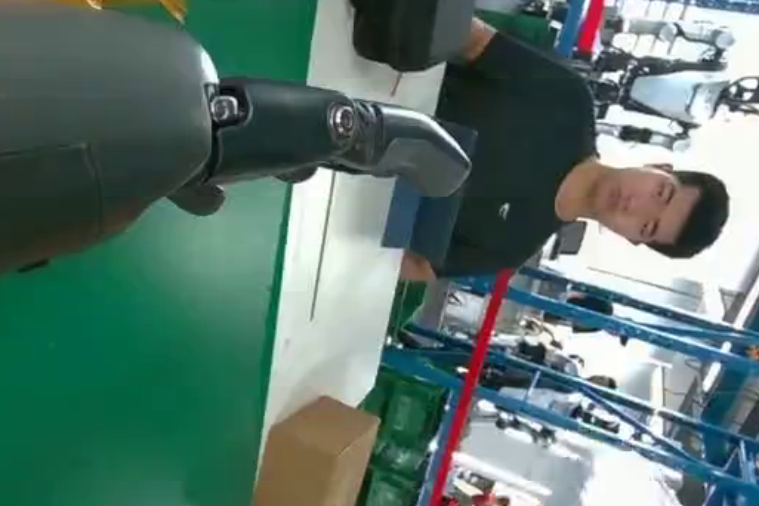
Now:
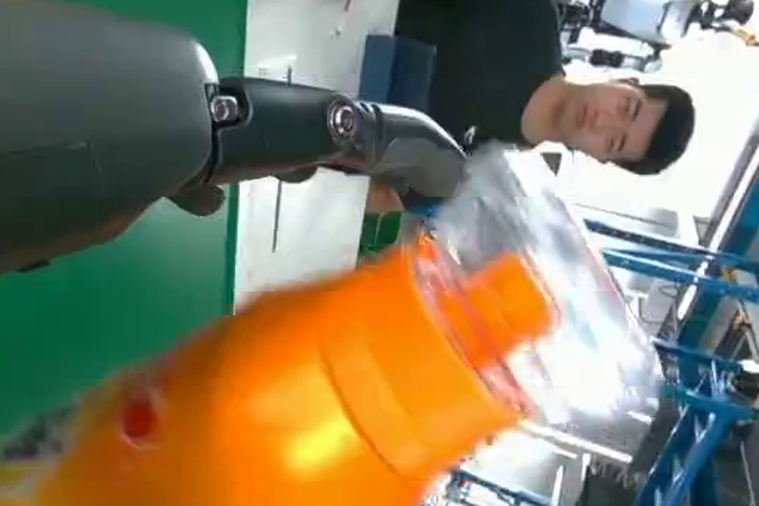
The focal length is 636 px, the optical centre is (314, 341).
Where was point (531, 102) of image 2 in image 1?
[566, 182]
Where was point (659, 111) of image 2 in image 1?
[692, 198]
